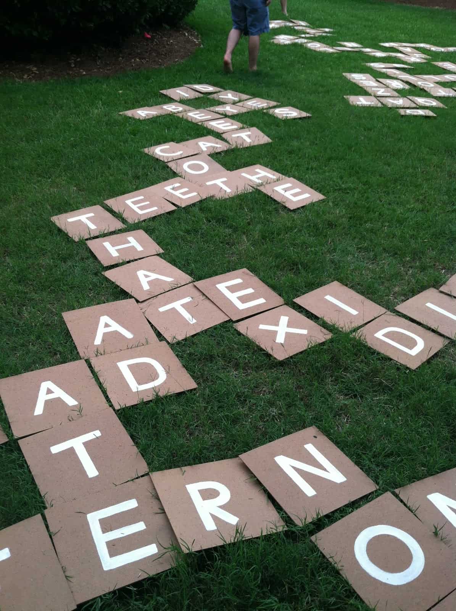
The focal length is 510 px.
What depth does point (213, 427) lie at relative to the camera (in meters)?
2.60

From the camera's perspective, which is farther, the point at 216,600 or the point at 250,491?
the point at 250,491

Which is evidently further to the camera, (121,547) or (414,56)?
(414,56)

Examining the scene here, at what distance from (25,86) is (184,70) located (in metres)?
2.47

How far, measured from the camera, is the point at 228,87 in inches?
292

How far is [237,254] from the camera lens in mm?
3924

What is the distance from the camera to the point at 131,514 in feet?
7.05

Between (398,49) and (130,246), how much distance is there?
929 cm

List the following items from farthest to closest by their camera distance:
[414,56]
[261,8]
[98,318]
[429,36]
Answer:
1. [429,36]
2. [414,56]
3. [261,8]
4. [98,318]

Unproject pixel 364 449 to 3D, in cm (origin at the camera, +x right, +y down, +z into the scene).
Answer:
(67, 71, 250)

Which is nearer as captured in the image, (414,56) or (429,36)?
(414,56)

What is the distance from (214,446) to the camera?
2502 millimetres

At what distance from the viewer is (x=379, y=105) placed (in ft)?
22.7

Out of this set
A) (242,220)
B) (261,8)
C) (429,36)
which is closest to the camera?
(242,220)

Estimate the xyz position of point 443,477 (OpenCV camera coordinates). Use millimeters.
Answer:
(997, 793, 2340)

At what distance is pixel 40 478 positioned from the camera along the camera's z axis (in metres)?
2.30

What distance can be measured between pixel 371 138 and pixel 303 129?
80 cm

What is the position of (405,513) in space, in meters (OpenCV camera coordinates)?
(0.76, 0.89, 2.16)

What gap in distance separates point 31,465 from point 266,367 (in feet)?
4.39

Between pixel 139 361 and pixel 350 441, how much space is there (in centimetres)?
125

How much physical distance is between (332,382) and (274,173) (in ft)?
9.22

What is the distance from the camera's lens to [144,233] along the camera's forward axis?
4094 millimetres

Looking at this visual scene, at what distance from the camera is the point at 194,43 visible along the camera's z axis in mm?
9539
